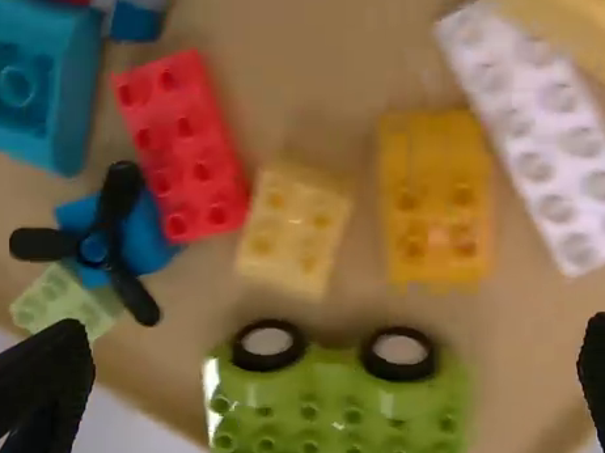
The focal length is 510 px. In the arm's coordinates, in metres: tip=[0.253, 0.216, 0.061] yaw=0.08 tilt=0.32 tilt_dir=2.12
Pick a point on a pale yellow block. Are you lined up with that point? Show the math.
Pale yellow block: at (295, 228)
Where the gripper would land: (374, 213)
Error right in the picture ≈ -0.024 m
Error up in the picture ≈ 0.000 m
Picture right, in the arm's axes = (cos(yaw), sin(yaw)) = (cos(0.08), sin(0.08)) = (0.997, 0.080)
Picture up, in the arm's axes = (-sin(yaw), cos(yaw)) = (-0.080, 0.997)
Move = error right × picture right + error up × picture up = -0.024 × (0.997, 0.080) + 0.000 × (-0.080, 0.997) = (-0.024, -0.002) m
Target = tip + move = (0.253, 0.216) + (-0.024, -0.002) = (0.229, 0.214) m
Distance to move = √((-0.024)² + (-0.002)²) = 0.024 m
Lined up (within 0.02 m)? 0.024 ≥ 0.02, so no
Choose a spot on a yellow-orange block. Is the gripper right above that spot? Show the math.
Yellow-orange block: at (436, 198)
Where the gripper would land: (374, 213)
Error right in the picture ≈ 0.021 m
Error up in the picture ≈ 0.011 m
Picture right, in the arm's axes = (cos(yaw), sin(yaw)) = (cos(0.08), sin(0.08)) = (0.997, 0.080)
Picture up, in the arm's axes = (-sin(yaw), cos(yaw)) = (-0.080, 0.997)
Move = error right × picture right + error up × picture up = 0.021 × (0.997, 0.080) + 0.011 × (-0.080, 0.997) = (0.020, 0.013) m
Target = tip + move = (0.253, 0.216) + (0.020, 0.013) = (0.273, 0.229) m
Distance to move = √(0.020² + 0.013²) = 0.024 m
Lined up (within 0.02 m)? 0.024 ≥ 0.02, so no
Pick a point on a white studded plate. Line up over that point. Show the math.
White studded plate: at (548, 135)
Where the gripper would land: (374, 213)
Error right in the picture ≈ 0.056 m
Error up in the picture ≈ 0.030 m
Picture right, in the arm's axes = (cos(yaw), sin(yaw)) = (cos(0.08), sin(0.08)) = (0.997, 0.080)
Picture up, in the arm's axes = (-sin(yaw), cos(yaw)) = (-0.080, 0.997)
Move = error right × picture right + error up × picture up = 0.056 × (0.997, 0.080) + 0.030 × (-0.080, 0.997) = (0.053, 0.034) m
Target = tip + move = (0.253, 0.216) + (0.053, 0.034) = (0.306, 0.250) m
Distance to move = √(0.053² + 0.034²) = 0.063 m
Lined up already (within 0.02 m)? 0.063 ≥ 0.02, so no
